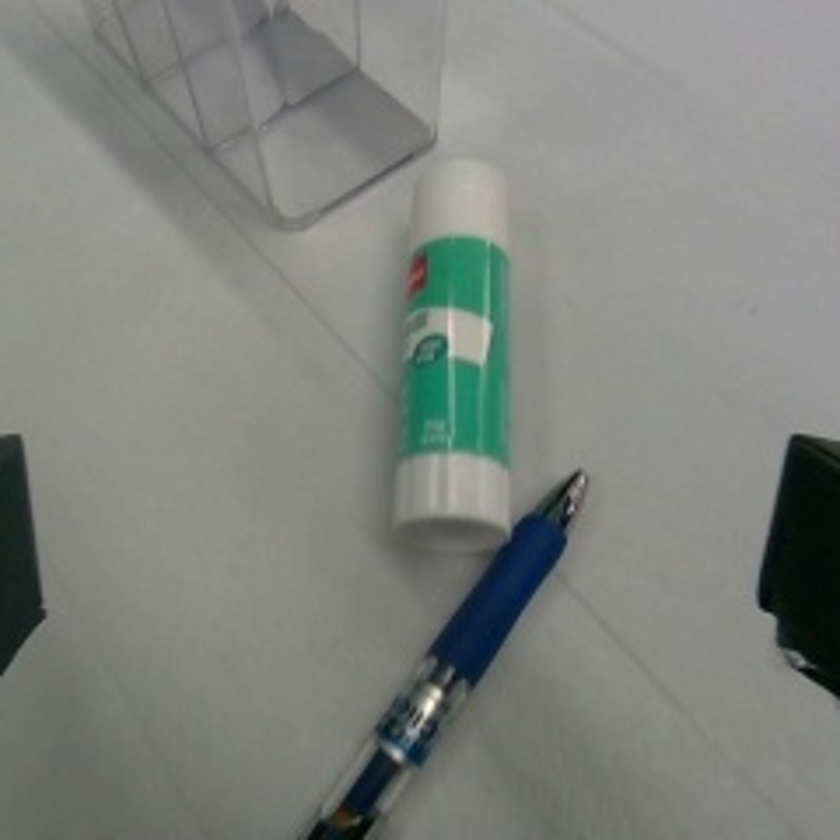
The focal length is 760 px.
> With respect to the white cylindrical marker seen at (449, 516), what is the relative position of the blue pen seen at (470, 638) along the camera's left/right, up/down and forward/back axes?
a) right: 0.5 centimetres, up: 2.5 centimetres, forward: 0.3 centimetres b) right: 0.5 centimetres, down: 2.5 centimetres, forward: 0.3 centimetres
b
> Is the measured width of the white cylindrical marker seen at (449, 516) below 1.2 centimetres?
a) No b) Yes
a
